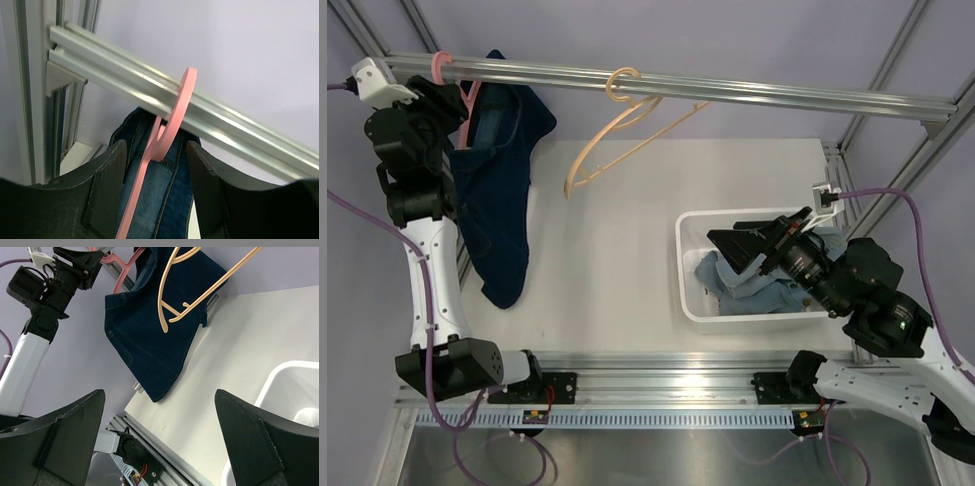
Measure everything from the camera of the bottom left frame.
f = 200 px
Compute the depth of the skirt at [155, 336] in camera coordinates. Answer in centimetres. Return JSON.
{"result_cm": 70.2}
The skirt at [155, 336] and pixel [70, 348]: distance? Answer in centimetres. Return JSON.
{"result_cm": 33.0}
Which is nearer to us in this shot, pixel [96, 266] or pixel [107, 478]? Return JSON.
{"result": "pixel [96, 266]"}
What depth would a depth sensor at the camera report for pixel [70, 348]? Answer in centimetres. Return JSON.
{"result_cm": 74.2}
Estimate how far from the lens pixel [106, 400] is. Answer in centimetres. Return JSON.
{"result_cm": 87.7}
Distance of pixel [169, 440] from the lens? Answer in centimetres. Return JSON.
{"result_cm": 64.3}
Please determine how far apart pixel [96, 266] and pixel [247, 325] are. Answer in centimetres. Return JSON.
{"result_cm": 55.0}
